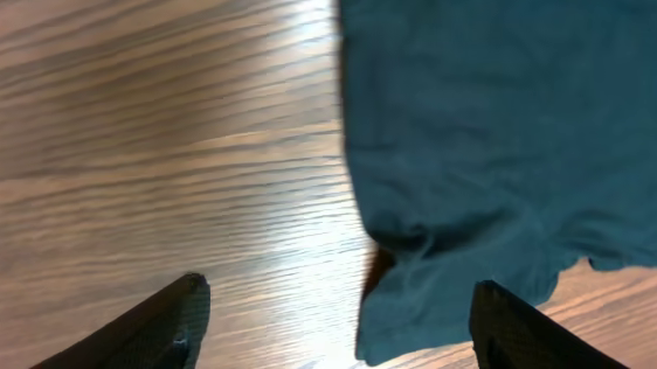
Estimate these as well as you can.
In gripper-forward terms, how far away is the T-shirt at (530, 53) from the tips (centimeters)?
Around 13.6 cm to go.

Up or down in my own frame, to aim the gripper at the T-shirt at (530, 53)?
Go up.

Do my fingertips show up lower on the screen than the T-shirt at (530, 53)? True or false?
True.

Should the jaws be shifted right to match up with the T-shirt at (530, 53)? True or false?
True.

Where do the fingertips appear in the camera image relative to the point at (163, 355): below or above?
In the camera image, the fingertips are above the point at (163, 355).

